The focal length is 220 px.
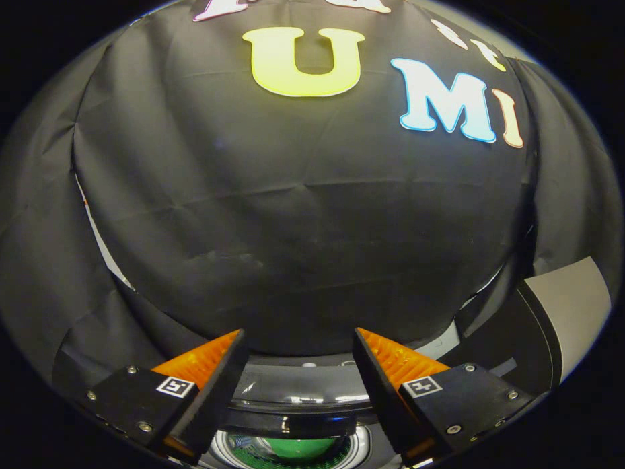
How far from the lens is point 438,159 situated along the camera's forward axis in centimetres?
52.4

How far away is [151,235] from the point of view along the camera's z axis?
0.443 m

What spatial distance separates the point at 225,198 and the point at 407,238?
1.737ft

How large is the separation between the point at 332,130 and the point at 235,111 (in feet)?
0.780

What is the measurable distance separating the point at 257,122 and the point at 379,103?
0.312 metres

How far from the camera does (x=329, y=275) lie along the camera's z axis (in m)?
0.587

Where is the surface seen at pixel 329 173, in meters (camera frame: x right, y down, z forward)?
(0.042, -0.175, 0.530)

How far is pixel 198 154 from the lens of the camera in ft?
1.409

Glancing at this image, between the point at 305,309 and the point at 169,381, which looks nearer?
the point at 169,381

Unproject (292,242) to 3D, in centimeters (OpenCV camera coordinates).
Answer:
(-5.4, 2.5, 59.1)

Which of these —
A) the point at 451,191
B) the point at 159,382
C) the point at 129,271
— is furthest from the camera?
the point at 451,191

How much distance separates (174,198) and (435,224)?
73.2 centimetres

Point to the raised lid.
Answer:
(563, 313)

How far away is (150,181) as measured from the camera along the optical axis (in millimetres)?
399

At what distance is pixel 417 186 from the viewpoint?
55.9 cm

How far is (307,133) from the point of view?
18.83 inches

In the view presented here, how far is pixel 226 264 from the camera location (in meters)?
0.561
